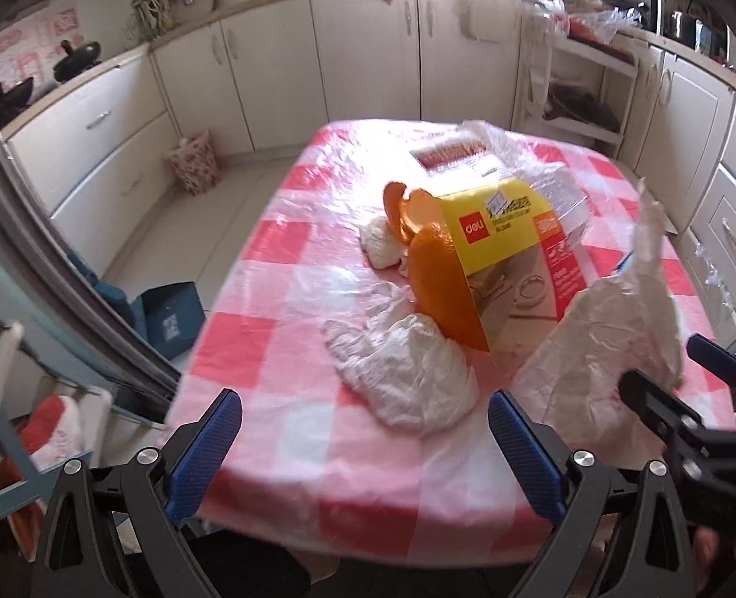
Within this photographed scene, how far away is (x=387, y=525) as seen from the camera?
135mm

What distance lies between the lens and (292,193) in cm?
32.9

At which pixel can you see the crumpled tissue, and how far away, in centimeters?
[405,376], 18.0 centimeters

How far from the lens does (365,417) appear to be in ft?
0.580

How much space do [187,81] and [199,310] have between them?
1017 millimetres

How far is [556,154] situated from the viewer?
0.376 metres

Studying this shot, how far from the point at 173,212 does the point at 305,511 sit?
4.532 feet

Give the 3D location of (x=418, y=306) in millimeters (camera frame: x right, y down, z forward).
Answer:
(36, 6, 220)

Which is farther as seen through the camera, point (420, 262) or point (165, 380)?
point (165, 380)

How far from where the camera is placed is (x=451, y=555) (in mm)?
138

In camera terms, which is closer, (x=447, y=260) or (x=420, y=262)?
(x=447, y=260)

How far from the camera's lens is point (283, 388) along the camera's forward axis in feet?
0.623

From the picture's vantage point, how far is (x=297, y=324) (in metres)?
0.222

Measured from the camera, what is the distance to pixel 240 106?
3.379ft

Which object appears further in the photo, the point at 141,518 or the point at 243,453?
the point at 243,453

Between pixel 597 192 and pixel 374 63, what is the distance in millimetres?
942

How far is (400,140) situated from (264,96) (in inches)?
38.02

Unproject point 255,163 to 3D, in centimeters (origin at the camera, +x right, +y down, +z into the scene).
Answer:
(-52.3, -63.7, 127.7)
